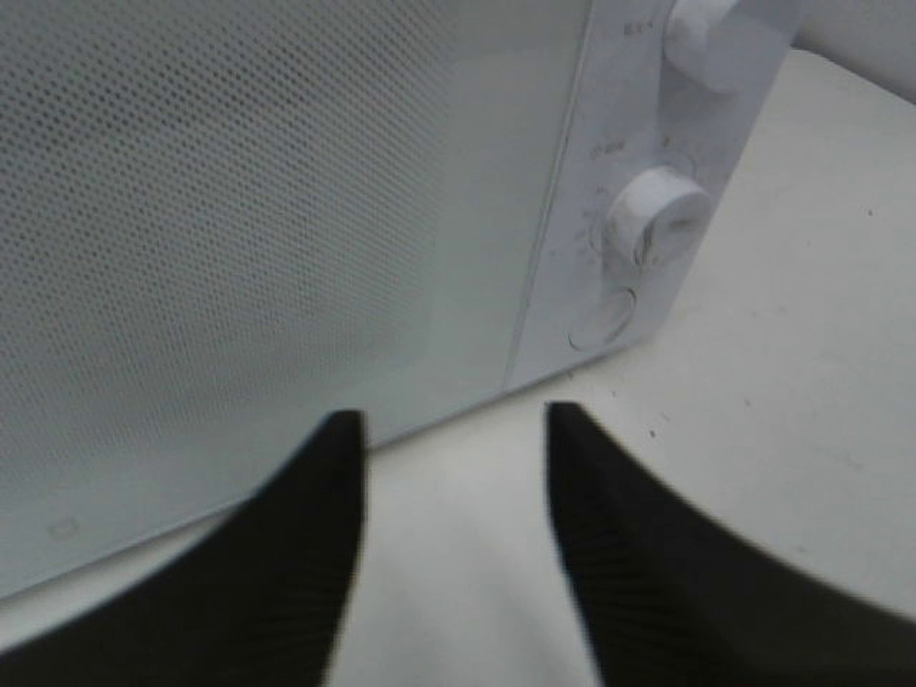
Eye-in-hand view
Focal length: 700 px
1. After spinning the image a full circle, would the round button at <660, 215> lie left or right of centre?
right
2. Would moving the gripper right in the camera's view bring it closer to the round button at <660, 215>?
yes
